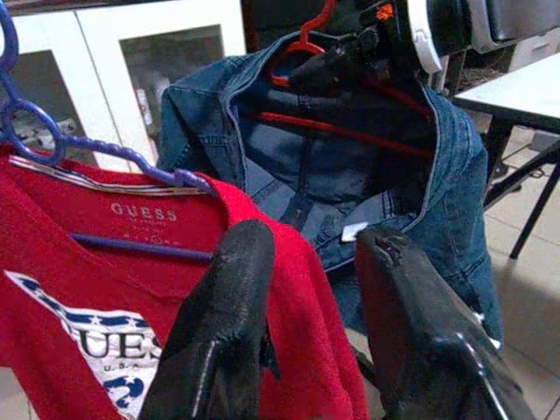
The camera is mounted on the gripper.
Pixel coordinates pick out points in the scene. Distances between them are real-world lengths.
The straight-line distance between the spot at (150, 259) and the spot at (395, 24) is 22.7 cm.
The straight-line distance between the spot at (129, 385) and the spot at (120, 57) is 61.2 cm.
The straight-line distance between the spot at (338, 175) and the spot at (225, 281) is 30.4 cm.
The spot at (129, 385) has a depth from the camera of 29.9 cm.
